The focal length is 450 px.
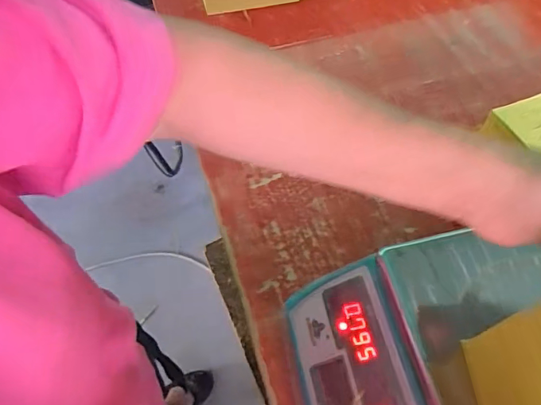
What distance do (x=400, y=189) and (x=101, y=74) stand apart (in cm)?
18.5

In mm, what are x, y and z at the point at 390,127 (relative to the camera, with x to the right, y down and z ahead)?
(71, -44, 254)

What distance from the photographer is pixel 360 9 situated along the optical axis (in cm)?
69.4

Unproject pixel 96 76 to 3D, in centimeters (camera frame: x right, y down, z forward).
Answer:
(-9.2, -6.8, 23.9)

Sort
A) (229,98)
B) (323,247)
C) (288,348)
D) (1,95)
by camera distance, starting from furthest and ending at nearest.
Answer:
(323,247), (288,348), (229,98), (1,95)

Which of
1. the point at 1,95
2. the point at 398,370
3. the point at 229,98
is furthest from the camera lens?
the point at 398,370

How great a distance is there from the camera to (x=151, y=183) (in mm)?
1481

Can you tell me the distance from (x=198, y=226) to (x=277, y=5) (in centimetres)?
88.5

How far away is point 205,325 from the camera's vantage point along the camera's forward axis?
1340mm

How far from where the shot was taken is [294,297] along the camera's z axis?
44.3 cm

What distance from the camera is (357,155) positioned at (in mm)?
271

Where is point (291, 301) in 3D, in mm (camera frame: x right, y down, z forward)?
(22, 94, 443)

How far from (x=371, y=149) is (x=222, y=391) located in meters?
1.155

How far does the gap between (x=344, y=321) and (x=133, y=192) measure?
1190 mm

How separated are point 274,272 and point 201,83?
270 mm

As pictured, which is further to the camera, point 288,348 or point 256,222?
point 256,222

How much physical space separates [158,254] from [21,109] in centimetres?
124.9

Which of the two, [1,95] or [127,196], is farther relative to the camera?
[127,196]

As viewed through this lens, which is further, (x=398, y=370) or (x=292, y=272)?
(x=292, y=272)

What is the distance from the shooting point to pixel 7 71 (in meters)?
0.206

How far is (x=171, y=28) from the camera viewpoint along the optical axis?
286mm

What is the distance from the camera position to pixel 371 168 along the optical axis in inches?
10.67

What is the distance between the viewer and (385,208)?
532mm
